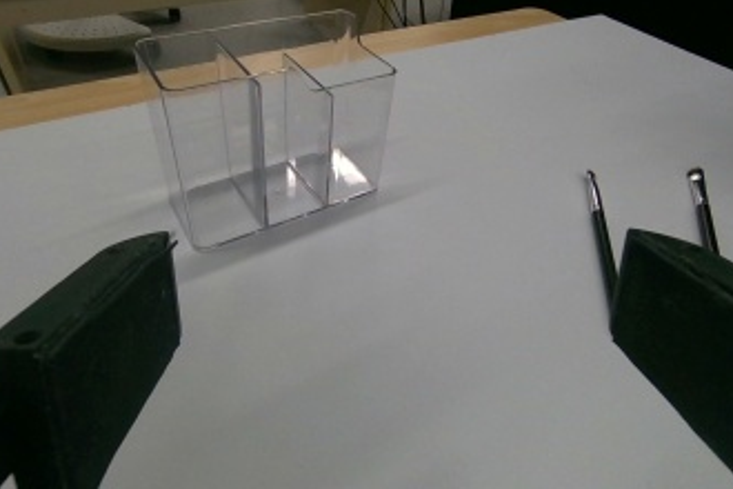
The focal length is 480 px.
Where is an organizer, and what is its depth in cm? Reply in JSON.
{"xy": [269, 90], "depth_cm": 23.2}
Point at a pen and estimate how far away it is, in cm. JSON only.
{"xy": [696, 174], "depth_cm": 36.4}
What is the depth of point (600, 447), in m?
0.207
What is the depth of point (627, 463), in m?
0.202
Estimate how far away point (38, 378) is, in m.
0.057
